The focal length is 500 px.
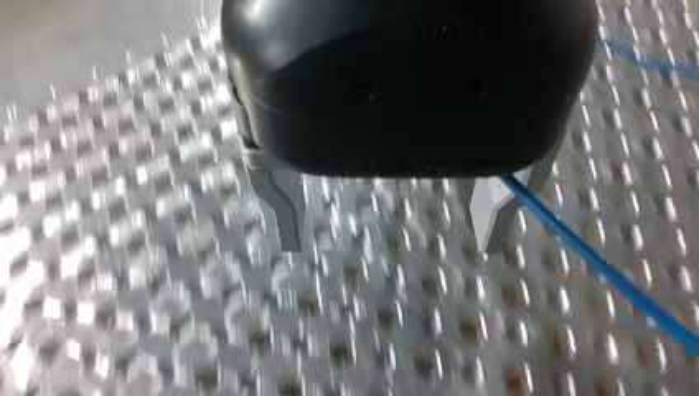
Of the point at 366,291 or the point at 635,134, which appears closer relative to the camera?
the point at 366,291

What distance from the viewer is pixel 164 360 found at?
17.1 centimetres

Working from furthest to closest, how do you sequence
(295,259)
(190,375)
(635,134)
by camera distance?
(635,134) > (295,259) > (190,375)

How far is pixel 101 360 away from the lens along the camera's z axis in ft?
0.56

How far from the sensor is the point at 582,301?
0.18 metres

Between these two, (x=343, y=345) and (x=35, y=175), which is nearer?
(x=343, y=345)

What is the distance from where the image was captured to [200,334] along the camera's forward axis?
17.6 cm

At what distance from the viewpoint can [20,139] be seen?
231mm

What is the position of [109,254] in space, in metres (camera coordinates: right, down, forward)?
(-0.095, 0.016, 0.195)

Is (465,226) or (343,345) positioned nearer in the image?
(343,345)

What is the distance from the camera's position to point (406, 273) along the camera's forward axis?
0.606 feet

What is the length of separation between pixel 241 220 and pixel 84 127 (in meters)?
0.10

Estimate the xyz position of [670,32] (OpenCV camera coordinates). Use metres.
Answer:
(0.156, -0.090, 0.248)

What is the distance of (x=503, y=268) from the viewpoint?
0.18 metres

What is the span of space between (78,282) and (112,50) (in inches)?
5.30

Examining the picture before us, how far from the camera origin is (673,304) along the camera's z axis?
173mm

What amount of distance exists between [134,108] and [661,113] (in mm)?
240

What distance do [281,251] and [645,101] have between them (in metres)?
0.17

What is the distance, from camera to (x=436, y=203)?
0.20 m

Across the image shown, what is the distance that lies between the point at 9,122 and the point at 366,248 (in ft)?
0.60

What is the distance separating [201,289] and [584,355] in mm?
135

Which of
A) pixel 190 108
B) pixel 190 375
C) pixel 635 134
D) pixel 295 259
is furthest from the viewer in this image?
pixel 190 108

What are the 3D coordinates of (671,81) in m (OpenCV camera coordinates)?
(0.145, -0.060, 0.230)
